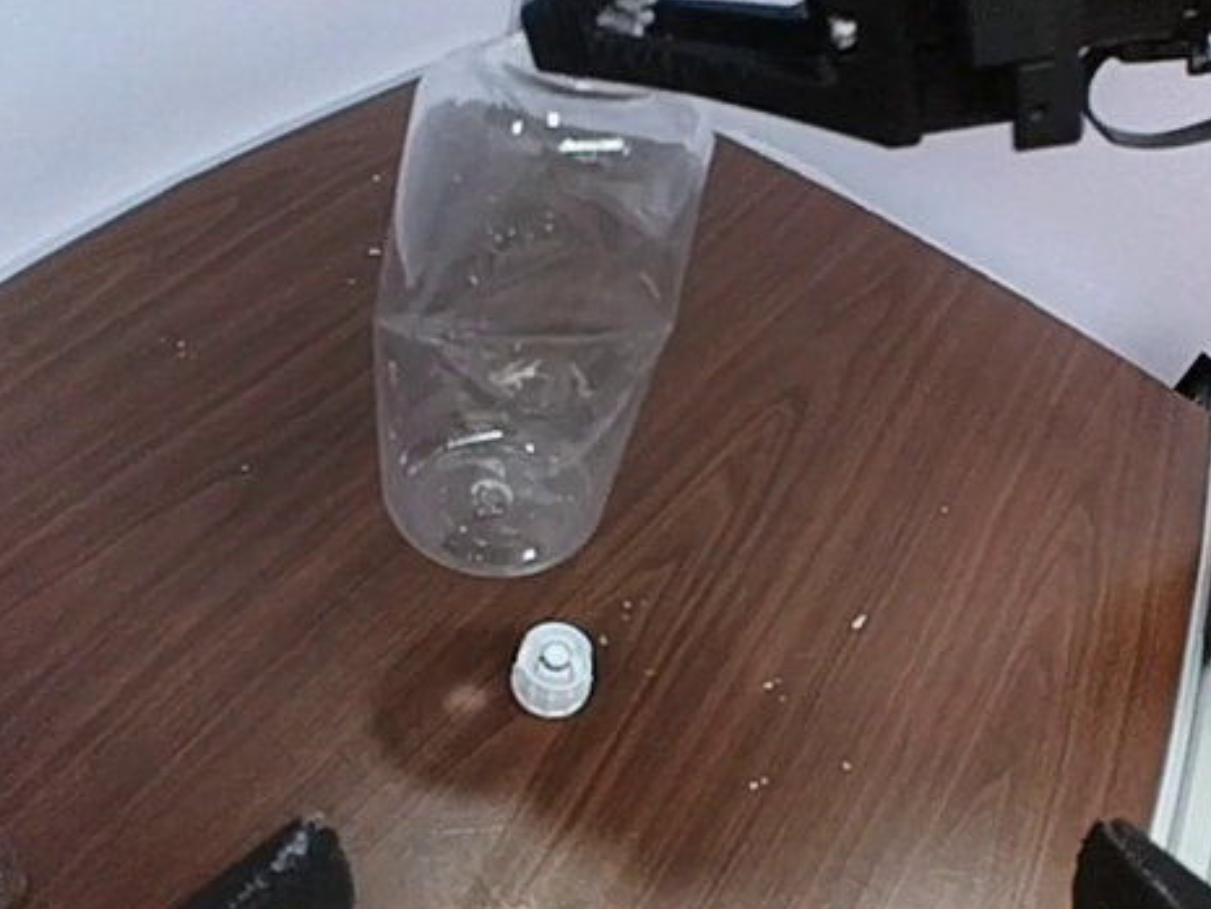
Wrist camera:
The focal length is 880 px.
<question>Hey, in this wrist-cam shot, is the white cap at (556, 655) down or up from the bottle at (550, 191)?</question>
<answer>down</answer>
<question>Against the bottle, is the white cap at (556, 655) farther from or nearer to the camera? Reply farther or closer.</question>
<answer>farther</answer>
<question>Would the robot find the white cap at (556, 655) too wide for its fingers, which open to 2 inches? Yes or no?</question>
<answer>no</answer>
